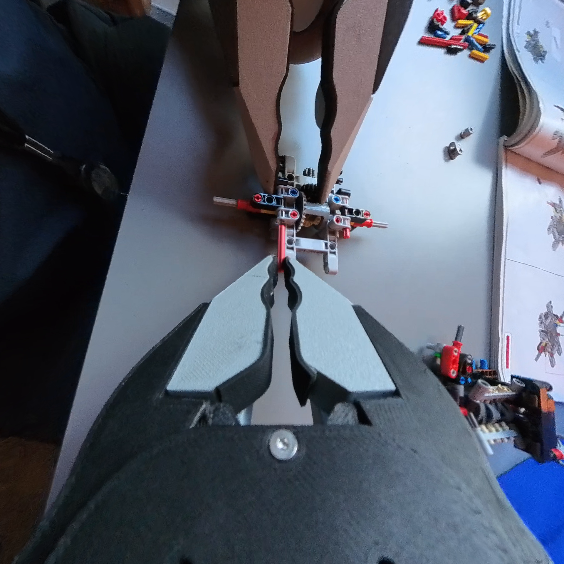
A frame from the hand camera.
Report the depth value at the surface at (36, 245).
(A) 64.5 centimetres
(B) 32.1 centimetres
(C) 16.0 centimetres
C
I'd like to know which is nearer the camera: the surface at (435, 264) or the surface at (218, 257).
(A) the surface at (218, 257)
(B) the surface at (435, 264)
A
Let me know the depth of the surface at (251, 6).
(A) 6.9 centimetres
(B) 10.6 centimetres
B
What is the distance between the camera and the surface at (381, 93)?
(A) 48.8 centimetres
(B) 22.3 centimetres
B
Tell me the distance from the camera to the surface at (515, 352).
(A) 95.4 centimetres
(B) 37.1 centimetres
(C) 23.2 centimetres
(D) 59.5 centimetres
C
